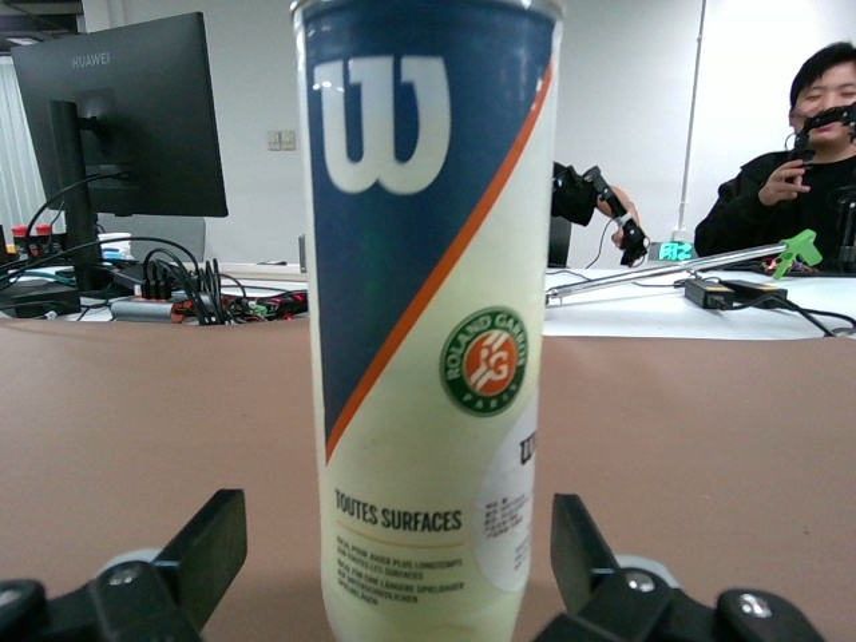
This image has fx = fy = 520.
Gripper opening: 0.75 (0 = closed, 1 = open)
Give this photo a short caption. Wilson tennis ball can before a gripper
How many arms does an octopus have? Eight
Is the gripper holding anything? No, its jaws look empty
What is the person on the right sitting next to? The person is sitting next to a white table with cables and devices on it.
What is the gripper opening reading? 0.75
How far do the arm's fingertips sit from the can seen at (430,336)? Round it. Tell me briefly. Something like 7 cm.
